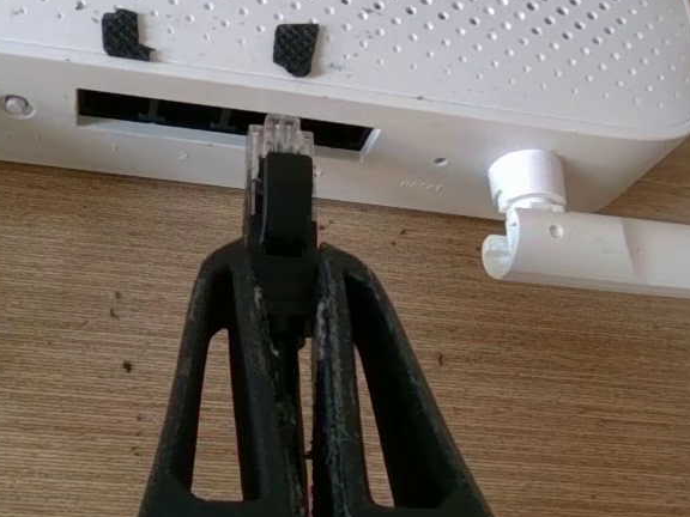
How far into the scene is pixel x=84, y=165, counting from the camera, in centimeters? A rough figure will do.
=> About 15 cm.
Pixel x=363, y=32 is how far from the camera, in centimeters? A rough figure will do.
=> About 15 cm.
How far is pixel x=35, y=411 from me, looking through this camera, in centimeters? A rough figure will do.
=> About 13 cm.
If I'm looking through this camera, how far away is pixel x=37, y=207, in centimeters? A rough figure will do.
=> About 15 cm.
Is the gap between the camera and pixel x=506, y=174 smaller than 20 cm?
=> Yep.
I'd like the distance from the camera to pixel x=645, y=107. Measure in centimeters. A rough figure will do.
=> About 16 cm.
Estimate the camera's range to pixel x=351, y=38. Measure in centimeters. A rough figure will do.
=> About 14 cm.
